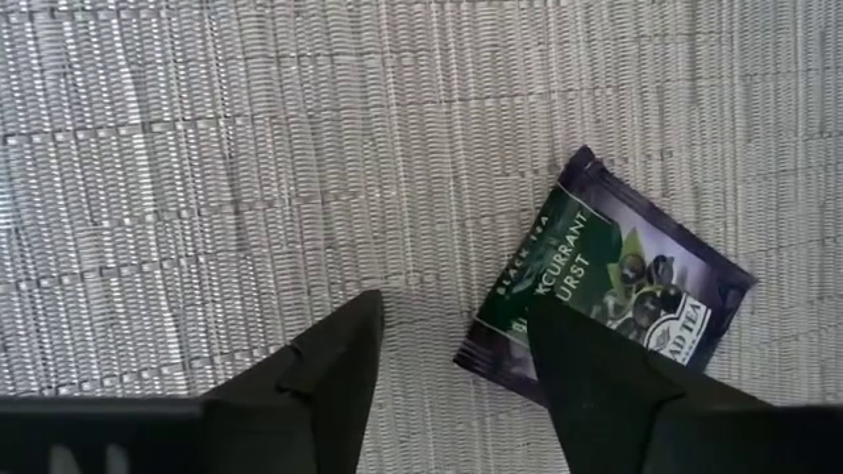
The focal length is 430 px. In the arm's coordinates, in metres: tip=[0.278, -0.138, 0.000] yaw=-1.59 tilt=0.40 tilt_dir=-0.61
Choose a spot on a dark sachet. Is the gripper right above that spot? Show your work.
Dark sachet: pixel (607, 257)
Where the gripper would land: (462, 314)
Gap right in the picture ≈ 0.041 m
Gap up in the picture ≈ 0.015 m
Picture right, in the arm's axes = (cos(yaw), sin(yaw)) = (cos(-1.59), sin(-1.59)) = (-0.019, -1.000)
Picture up, in the arm's axes = (-sin(yaw), cos(yaw)) = (1.000, -0.019)
Move = gap right · picture right + gap up · picture up = 0.041 · (-0.019, -1.000) + 0.015 · (1.000, -0.019) = (0.014, -0.041) m
Target = tip + move = (0.278, -0.138) + (0.014, -0.041) = (0.292, -0.179) m
Length of the move = √(0.014² + (-0.041)²) = 0.043 m
Lined up (within 0.02 m)? 0.043 ≥ 0.02, so no
